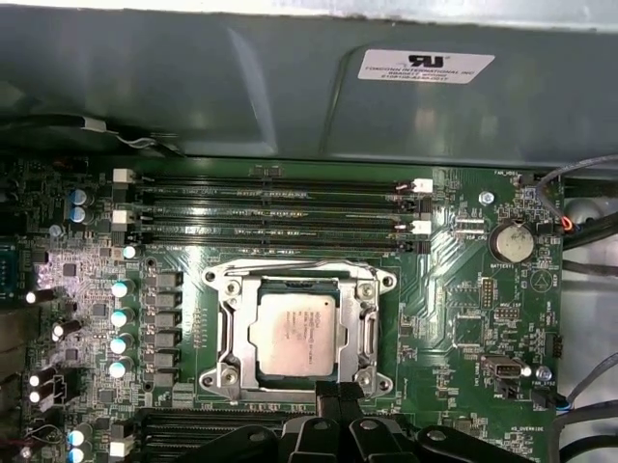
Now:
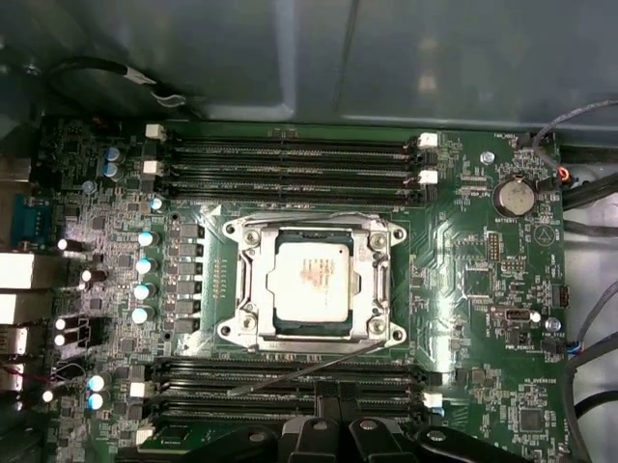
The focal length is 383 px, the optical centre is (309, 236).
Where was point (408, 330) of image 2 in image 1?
[395, 380]
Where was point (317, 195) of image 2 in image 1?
[302, 240]
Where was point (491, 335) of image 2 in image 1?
[479, 384]
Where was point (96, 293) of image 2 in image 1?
[71, 343]
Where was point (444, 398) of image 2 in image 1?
hidden
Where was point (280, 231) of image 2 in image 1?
[263, 281]
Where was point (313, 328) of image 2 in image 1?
[297, 379]
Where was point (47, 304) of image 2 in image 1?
[21, 355]
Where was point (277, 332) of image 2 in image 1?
[260, 385]
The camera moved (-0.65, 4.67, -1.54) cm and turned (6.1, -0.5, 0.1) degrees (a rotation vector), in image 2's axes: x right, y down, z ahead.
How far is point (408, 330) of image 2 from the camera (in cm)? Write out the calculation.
Match in image 1: (395, 380)
Lens distortion: small
Without the rotation = (395, 380) rotated by (-6.1, 0.5, -0.1) degrees = (403, 429)
Shift in y = 429 − 330 = 99 px
Pixels from centre = 429 − 236 = 193 px
Depth = (focal length × move down − pixels from centre × move ahead) / shift = (383 × 4.67 − 193 × (-1.54)) / 99 = (1788.61 − (-297.22)) / 99 = 2085.83 / 99 = 21.1 cm
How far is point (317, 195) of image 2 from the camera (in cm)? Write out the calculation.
Match in image 1: (302, 240)
Lens distortion: small
Without the rotation = (302, 240) rotated by (-6.1, 0.5, -0.1) degrees = (305, 281)
Shift in y = 281 − 195 = 86 px
Pixels from centre = 281 − 236 = 45 px
Depth = (focal length × move down − pixels from centre × move ahead) / shift = (383 × 4.67 − 45 × (-1.54)) / 86 = (1788.61 − (-69.3)) / 86 = 1857.91 / 86 = 21.6 cm
